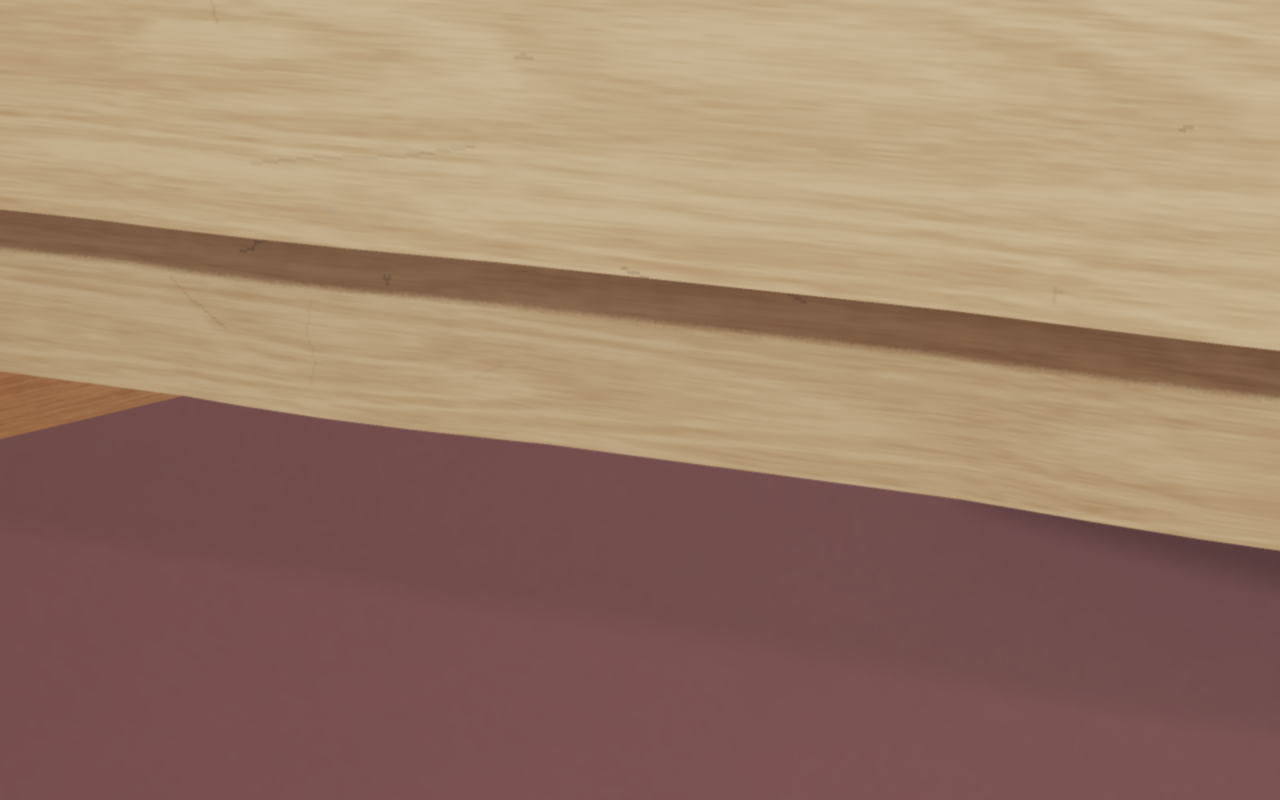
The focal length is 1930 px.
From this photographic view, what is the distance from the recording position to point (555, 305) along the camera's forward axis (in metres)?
0.284

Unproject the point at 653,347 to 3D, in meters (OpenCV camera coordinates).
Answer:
(0.002, -0.008, 0.281)

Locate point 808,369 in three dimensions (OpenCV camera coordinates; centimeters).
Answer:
(2.4, -0.4, 27.5)

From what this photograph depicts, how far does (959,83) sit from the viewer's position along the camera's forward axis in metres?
0.238

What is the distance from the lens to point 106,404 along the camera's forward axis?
3140mm

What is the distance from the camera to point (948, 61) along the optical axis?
0.238m

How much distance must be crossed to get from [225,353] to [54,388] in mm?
3048

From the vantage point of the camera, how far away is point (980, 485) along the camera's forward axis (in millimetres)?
272

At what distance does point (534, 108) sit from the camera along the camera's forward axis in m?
0.256

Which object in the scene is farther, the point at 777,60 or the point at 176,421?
the point at 176,421

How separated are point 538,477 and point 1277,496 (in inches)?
14.09

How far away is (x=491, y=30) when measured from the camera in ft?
0.837

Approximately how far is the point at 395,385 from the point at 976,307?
95 mm

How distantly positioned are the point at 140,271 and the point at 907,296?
0.127 m

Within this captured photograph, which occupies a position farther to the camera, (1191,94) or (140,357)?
(140,357)

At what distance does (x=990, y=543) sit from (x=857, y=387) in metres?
0.292

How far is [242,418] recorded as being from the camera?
641 millimetres

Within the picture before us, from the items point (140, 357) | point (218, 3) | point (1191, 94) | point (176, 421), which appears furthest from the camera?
point (176, 421)

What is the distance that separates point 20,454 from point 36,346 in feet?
0.995

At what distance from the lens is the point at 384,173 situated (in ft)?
0.868

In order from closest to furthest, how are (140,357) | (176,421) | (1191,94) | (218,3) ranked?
(1191,94) → (218,3) → (140,357) → (176,421)

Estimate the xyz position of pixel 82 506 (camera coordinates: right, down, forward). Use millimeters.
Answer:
(-163, 31, 562)

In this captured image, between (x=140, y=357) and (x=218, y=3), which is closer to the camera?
(x=218, y=3)
